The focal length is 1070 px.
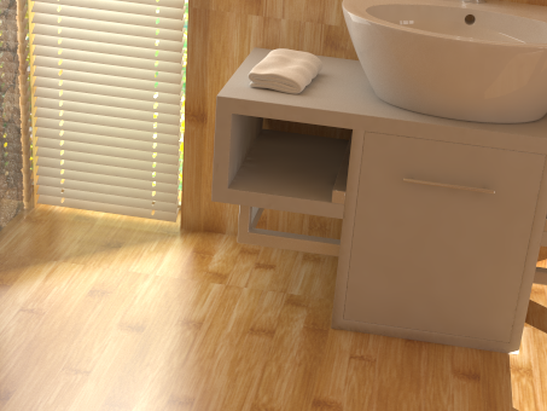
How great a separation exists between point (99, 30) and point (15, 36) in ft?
0.74

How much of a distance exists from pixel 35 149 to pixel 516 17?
1.46m

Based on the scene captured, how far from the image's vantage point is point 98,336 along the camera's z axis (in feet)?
8.55

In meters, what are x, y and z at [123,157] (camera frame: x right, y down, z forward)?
(-0.44, -0.14, 3.19)

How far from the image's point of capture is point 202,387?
2.42 m

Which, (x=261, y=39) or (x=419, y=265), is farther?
(x=261, y=39)

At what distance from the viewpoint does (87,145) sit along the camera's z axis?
10.6 ft

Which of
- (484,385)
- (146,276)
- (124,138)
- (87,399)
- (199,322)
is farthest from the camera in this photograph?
(124,138)

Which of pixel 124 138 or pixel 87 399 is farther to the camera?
pixel 124 138

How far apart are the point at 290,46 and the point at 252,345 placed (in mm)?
867

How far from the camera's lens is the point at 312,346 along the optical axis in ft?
8.65

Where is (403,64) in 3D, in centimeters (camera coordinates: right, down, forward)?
(30, -32, 248)

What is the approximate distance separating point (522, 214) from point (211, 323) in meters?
0.82

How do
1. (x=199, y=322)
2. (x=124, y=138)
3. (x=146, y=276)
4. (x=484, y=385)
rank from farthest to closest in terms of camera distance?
1. (x=124, y=138)
2. (x=146, y=276)
3. (x=199, y=322)
4. (x=484, y=385)

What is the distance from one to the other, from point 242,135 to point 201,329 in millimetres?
501

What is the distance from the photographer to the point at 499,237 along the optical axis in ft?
8.41

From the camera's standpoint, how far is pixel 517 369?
8.53ft

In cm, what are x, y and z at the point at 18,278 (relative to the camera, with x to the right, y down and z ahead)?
(-67, 19, 286)

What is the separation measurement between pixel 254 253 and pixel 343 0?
82 cm

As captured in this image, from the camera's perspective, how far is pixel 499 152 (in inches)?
98.1

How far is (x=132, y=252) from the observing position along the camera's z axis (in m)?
3.07

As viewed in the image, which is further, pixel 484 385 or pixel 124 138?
pixel 124 138

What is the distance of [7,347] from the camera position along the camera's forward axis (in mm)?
2531
